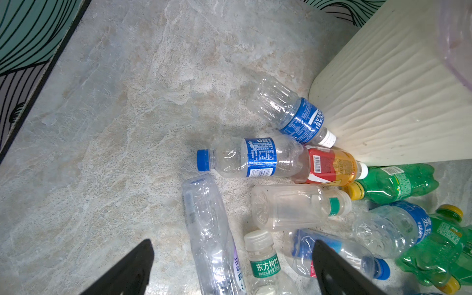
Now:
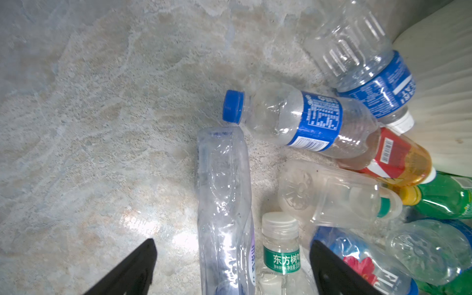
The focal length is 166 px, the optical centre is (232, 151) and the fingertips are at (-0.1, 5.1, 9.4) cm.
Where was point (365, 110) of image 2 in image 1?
[291, 141]
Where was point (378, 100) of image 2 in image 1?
[302, 130]
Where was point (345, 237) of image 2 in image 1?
[307, 236]
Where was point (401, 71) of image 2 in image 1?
[308, 110]
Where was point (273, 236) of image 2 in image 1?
[253, 249]
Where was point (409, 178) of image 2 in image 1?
[345, 178]
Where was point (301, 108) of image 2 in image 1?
[246, 151]
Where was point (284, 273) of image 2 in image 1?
[267, 277]
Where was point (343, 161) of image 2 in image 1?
[296, 177]
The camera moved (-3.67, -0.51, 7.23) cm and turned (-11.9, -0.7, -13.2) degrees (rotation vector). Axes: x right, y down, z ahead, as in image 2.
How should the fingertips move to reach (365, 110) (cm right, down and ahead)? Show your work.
In image 1: (291, 141)
Lens distortion: small
Without the rotation = (291, 141) rotated by (11.9, 0.7, 13.2) degrees = (300, 120)
Parallax in x = 300 - 365 = -65 px
Pixels from centre = 300 - 232 = 68 px
Depth = (focal length * move right - pixels from centre * move ahead) / parallax = (166 * (-3.67) - 68 * 7.23) / (-65) = (-609.22 - 491.64) / (-65) = -1100.86 / (-65) = 16.9 cm
Right of the camera: about 13.6 cm
Down from the camera: about -3.9 cm
From the fingertips = (right, down, depth) - fingertips = (13.6, -3.9, 16.9) - (-0.1, 5.1, 9.4) = (13.7, -9.0, 7.5) cm
Between the fingers? no
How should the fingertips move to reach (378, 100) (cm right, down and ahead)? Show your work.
In image 1: (302, 130)
Lens distortion: small
Without the rotation = (302, 130) rotated by (11.9, 0.7, 13.2) degrees = (314, 112)
Parallax in x = 314 - 378 = -64 px
Pixels from centre = 314 - 232 = 82 px
Depth = (focal length * move right - pixels from centre * move ahead) / parallax = (166 * (-3.67) - 82 * 7.23) / (-64) = (-609.22 - 592.86) / (-64) = -1202.08 / (-64) = 18.8 cm
Right of the camera: about 16.6 cm
Down from the camera: about -5.5 cm
From the fingertips = (right, down, depth) - fingertips = (16.6, -5.5, 18.8) - (-0.1, 5.1, 9.4) = (16.7, -10.6, 9.4) cm
Between the fingers? no
